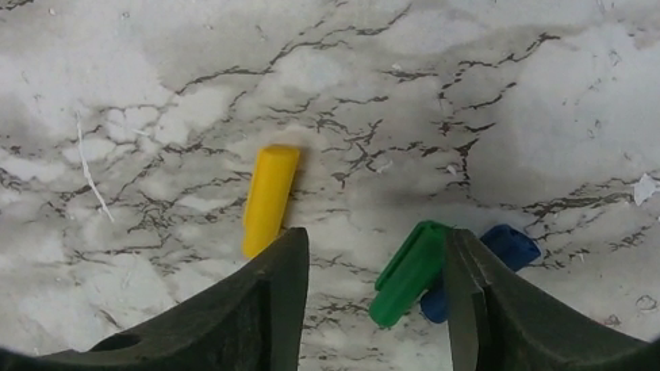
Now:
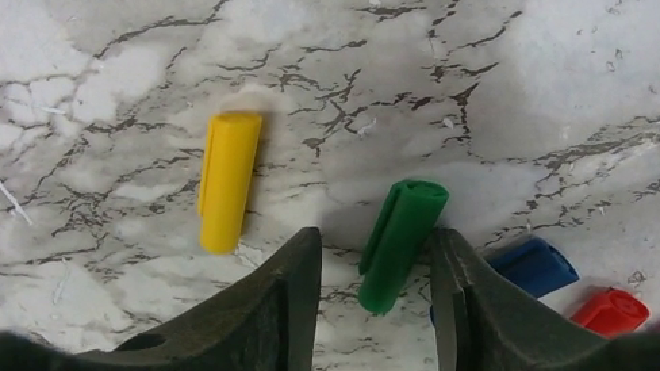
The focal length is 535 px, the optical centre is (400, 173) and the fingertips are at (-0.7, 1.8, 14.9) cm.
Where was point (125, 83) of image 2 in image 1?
[196, 115]
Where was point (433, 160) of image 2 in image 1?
[438, 200]
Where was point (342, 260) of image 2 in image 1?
[357, 277]
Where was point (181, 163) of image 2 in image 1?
[234, 183]
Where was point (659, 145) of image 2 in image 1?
[632, 204]
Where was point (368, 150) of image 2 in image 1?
[384, 187]
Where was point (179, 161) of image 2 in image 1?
[232, 181]
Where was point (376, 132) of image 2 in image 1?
[392, 171]
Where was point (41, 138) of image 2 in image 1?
[128, 153]
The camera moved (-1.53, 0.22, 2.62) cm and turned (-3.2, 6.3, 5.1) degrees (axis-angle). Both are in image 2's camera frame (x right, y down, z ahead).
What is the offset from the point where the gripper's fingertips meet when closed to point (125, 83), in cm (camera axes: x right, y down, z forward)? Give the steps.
Same point in image 1: (196, 115)
Lens distortion: small
Without the rotation = (196, 115) rotated by (3.2, -6.3, -5.1) degrees = (118, 103)
Shift in y = 103 − 83 = 20 px
Pixels from centre = 103 − 173 = -70 px
Depth = (focal length × move down − pixels from centre × move ahead) / shift = (535 × 0.22 − (-70) × 2.62) / 20 = (117.7 − (-183.4)) / 20 = 301.1 / 20 = 15.1 cm
Right of the camera ≈ -7.9 cm
Down from the camera ≈ -2.6 cm
Offset = (right, down, depth) − fingertips = (-7.9, -2.6, 15.1) − (-0.7, 1.8, 14.9) = (-7.2, -4.4, 0.2) cm
Between the fingers? no
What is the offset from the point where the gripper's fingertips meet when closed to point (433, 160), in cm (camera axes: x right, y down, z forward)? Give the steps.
Same point in image 1: (438, 200)
Lens distortion: small
Without the rotation = (438, 200) rotated by (3.2, -6.3, -5.1) degrees = (380, 169)
Shift in x = 380 − 433 = -53 px
Pixels from centre = 380 − 400 = -20 px
Depth = (focal length × move right − pixels from centre × move ahead) / shift = (535 × (-1.53) − (-20) × 2.62) / (-53) = (-818.55 − (-52.4)) / (-53) = -766.15 / (-53) = 14.5 cm
Right of the camera = (x − centre x) × depth / focal length = (433 − 400) × 14.5 / 535 = 0.9 cm
Down from the camera = (y − centre y) × depth / focal length = (160 − 173) × 14.5 / 535 = -0.4 cm
Offset = (right, down, depth) − fingertips = (0.9, -0.4, 14.5) − (-0.7, 1.8, 14.9) = (1.6, -2.2, -0.4) cm
Between the fingers? maybe
